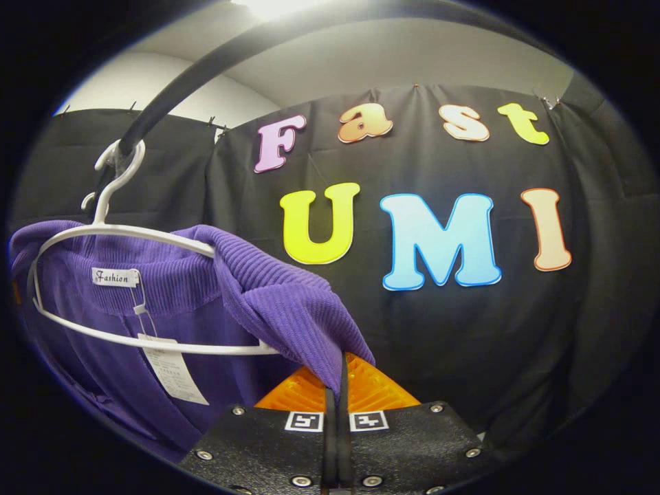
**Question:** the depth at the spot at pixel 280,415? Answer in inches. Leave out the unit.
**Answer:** 2.3

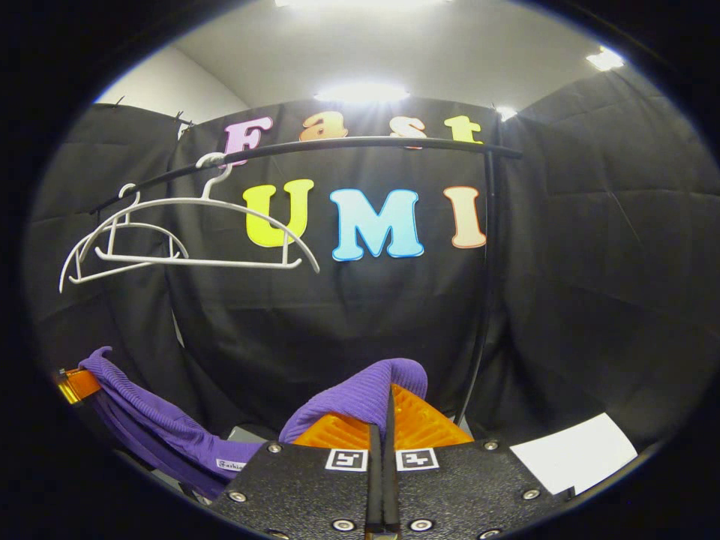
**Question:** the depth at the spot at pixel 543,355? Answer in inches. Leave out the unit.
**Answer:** 24.7

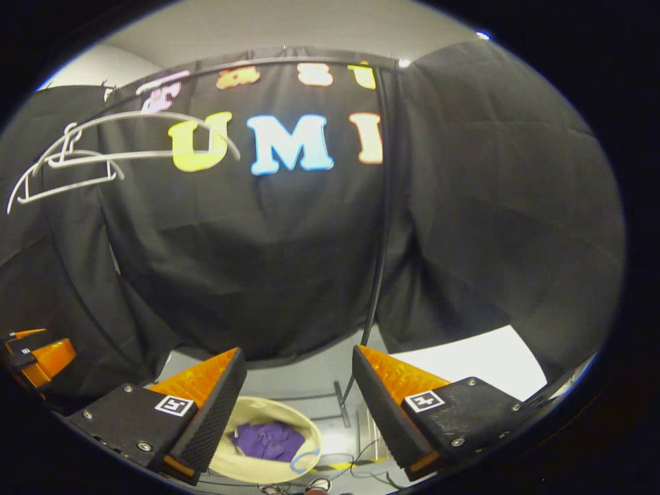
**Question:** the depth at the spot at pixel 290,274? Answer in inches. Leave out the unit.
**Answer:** 38.4

